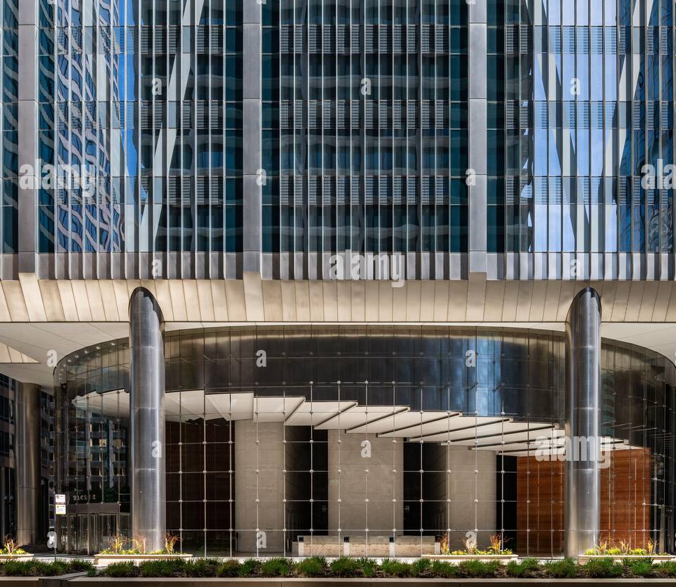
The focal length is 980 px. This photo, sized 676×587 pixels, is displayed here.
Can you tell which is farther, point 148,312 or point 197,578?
point 148,312

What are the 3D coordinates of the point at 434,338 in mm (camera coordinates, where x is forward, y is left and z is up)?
(39825, -3953, -1834)

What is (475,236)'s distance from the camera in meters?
37.3

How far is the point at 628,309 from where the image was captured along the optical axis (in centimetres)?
3833

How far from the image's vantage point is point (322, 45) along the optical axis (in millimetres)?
38142

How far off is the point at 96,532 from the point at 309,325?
12.6m

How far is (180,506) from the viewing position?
3976 cm

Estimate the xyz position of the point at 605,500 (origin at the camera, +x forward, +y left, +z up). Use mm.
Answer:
(41084, -11332, -8781)

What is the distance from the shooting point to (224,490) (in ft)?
131

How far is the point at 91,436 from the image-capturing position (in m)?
42.4

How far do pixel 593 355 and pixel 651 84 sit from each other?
35.5 feet

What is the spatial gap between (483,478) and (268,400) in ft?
30.5

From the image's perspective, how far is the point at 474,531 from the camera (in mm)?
39436

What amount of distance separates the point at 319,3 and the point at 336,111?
4307mm

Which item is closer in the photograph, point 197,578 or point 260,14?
point 197,578

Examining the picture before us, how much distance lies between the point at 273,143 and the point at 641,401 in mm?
19676

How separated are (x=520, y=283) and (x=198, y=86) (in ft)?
48.0

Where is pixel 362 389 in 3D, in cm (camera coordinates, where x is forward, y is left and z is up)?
(3937, -98, -386)

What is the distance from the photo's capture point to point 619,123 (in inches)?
1489

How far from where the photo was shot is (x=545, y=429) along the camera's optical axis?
3994 cm

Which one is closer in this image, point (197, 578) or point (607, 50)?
point (197, 578)
